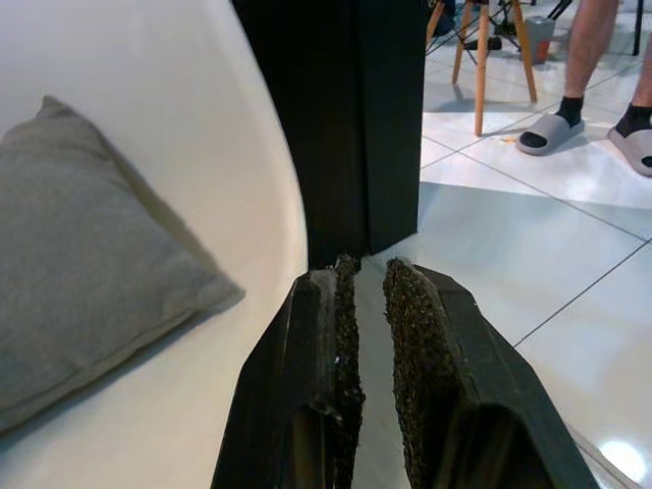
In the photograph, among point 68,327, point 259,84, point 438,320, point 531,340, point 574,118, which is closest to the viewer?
point 438,320

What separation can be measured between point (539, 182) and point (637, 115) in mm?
361

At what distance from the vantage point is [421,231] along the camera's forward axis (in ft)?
3.358

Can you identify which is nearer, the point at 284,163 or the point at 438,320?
the point at 438,320

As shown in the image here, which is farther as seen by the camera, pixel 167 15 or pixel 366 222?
pixel 366 222

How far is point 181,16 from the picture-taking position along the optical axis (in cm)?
32.6

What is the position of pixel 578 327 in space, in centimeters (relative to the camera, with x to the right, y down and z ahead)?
(48.6, 17.1, 78.4)

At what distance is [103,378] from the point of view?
30.4 cm

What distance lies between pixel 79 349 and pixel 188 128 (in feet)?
0.677

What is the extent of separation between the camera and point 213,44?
32.7cm

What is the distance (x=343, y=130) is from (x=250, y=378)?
29.24 inches

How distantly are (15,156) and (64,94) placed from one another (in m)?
0.094

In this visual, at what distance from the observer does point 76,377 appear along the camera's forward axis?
277 millimetres

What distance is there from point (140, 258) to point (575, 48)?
1.325 meters

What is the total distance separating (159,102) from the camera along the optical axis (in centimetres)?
37.4

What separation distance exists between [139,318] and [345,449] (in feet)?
0.890

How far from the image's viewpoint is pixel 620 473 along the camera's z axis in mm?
593

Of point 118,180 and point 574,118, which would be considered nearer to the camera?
point 118,180

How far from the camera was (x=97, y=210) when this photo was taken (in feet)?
1.012

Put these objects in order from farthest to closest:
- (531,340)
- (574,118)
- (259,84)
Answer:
1. (574,118)
2. (531,340)
3. (259,84)

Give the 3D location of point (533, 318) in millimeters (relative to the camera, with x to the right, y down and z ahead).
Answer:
(411, 157, 807)

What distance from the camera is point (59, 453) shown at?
0.867 feet

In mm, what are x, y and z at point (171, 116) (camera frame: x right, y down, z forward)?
(-141, -112, 377)
